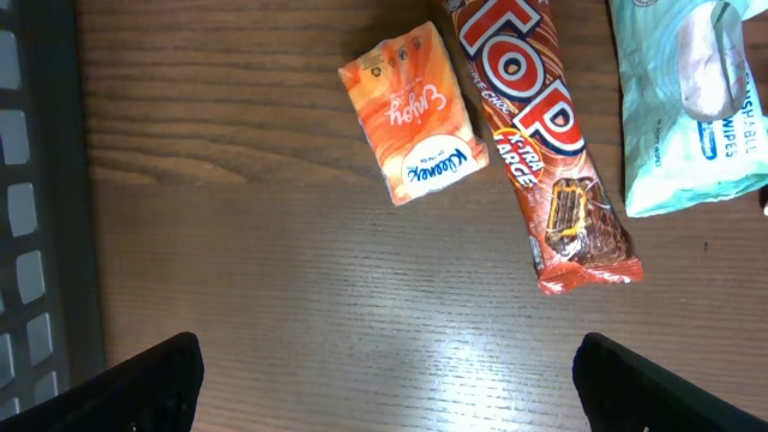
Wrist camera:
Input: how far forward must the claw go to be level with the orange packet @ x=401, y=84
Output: 12.1 cm ahead.
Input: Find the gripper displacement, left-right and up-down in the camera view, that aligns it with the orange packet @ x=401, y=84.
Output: 0.7 cm to the right and 4.7 cm up, then it's aligned.
